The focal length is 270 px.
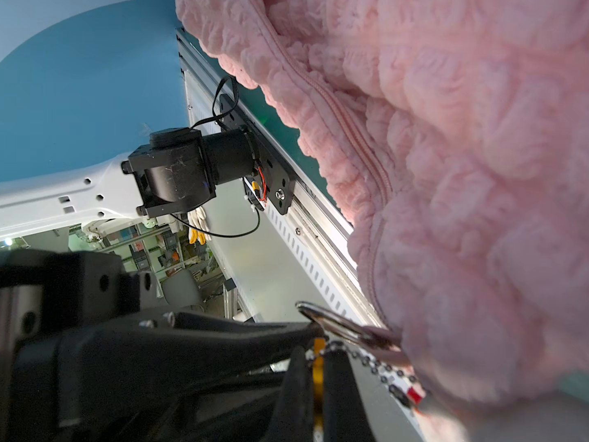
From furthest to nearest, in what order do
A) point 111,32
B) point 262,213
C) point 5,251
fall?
1. point 111,32
2. point 262,213
3. point 5,251

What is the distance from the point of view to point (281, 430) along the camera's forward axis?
67 mm

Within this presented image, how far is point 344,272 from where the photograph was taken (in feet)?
0.982

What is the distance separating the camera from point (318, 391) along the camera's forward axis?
80 mm

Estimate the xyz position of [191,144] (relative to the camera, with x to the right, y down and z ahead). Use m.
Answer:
(-0.119, -0.083, 0.321)

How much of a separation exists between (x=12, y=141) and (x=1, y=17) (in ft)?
0.696

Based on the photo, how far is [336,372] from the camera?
7.8 centimetres

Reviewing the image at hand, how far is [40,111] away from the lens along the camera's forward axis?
0.520 m

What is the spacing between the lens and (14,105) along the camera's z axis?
1.623 ft

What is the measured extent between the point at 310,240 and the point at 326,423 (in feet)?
0.904

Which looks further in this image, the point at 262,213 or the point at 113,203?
the point at 262,213

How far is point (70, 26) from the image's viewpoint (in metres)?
0.453

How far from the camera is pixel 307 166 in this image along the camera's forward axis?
293mm

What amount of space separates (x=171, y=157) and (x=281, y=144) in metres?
0.123

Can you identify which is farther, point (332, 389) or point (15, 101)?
point (15, 101)

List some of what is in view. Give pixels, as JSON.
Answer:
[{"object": "bag", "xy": [506, 148]}]

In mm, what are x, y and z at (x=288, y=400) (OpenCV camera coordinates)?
(-1, 45, 75)

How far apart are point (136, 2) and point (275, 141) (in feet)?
1.267
